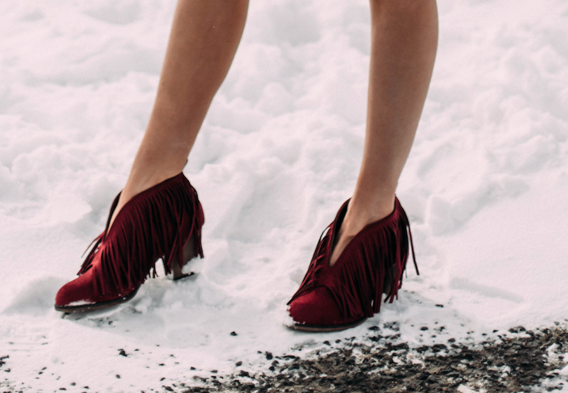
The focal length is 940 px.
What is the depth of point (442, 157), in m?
1.557
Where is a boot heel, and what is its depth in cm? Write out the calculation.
Pixel: (186, 259)
Endpoints: (176, 280), (193, 236)
Size in pixels = √((193 - 176)² + (280 - 236)²) = 47 px
Real size ≈ 6.1 cm
Depth = focal length × real size / size in pixels = 940 × 6.1 / 47 = 122.0 cm
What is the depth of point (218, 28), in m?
1.159
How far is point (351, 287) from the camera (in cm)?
114.0
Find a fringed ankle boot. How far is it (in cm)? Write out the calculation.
Pixel: (138, 247)
Endpoints: (58, 310), (197, 193)
Size in pixels = √((197 - 58)² + (310 - 193)²) = 182 px
Real size ≈ 22.6 cm
Depth = focal length × real size / size in pixels = 940 × 22.6 / 182 = 116.7 cm
